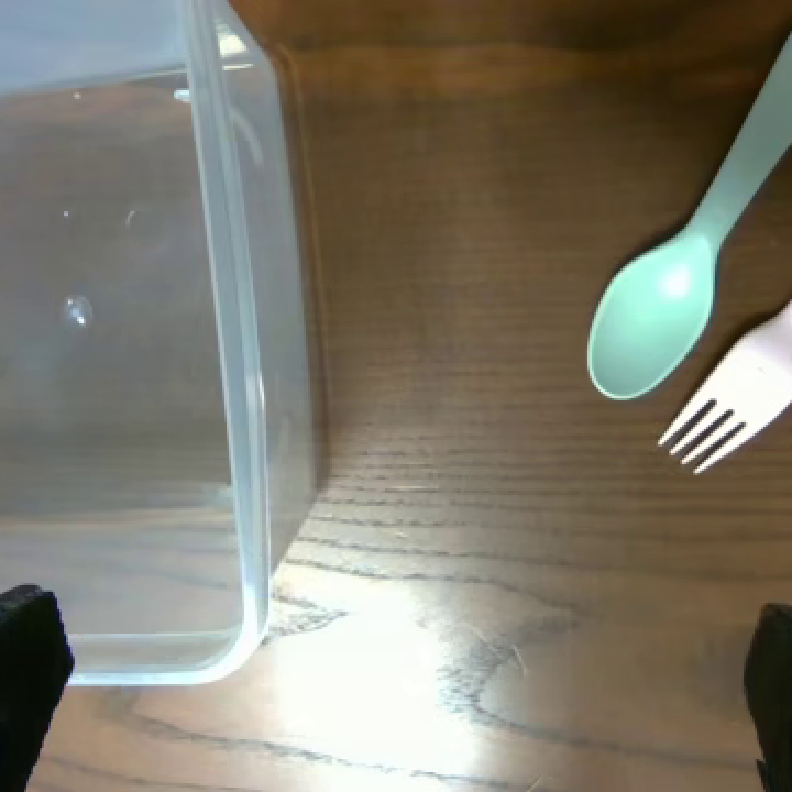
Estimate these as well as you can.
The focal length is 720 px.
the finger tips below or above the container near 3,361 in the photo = below
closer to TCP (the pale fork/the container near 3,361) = pale fork
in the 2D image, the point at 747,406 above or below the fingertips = above
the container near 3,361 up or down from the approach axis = down
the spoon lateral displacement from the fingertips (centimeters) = right: 8.3
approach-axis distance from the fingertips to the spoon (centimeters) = 15.1
